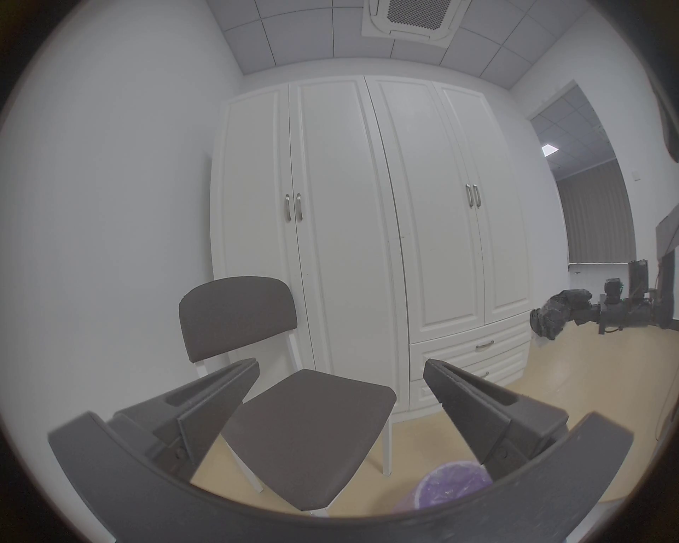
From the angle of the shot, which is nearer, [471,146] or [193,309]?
[193,309]

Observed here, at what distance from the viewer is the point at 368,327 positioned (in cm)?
70.8

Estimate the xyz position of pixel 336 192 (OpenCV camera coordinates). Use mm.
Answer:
(-12, -318, 693)

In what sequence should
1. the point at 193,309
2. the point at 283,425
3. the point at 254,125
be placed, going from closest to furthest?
the point at 283,425
the point at 193,309
the point at 254,125

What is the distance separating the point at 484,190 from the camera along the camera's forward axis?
69.2cm

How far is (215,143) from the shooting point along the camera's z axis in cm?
68.1

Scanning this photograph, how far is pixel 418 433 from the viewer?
63.4cm

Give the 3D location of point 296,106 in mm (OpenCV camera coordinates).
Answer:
(-208, -798, 679)

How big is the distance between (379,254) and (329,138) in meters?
0.552

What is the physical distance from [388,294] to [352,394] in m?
0.391

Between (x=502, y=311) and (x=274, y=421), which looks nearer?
(x=274, y=421)

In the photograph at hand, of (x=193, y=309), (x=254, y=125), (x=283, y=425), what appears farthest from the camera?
(x=254, y=125)

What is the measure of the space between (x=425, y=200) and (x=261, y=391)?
3.653 ft

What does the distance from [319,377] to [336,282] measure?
1.144 feet

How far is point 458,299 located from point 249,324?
2.678ft

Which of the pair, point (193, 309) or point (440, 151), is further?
point (440, 151)

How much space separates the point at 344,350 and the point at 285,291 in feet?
1.092

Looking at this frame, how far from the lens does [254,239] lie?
69.6 centimetres

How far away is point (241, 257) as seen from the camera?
698 mm

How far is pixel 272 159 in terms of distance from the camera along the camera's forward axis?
68.7 cm

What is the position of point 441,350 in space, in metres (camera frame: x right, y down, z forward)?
(0.451, 0.345, 0.708)

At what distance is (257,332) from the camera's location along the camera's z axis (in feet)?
1.706

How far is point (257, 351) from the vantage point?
27.65 inches
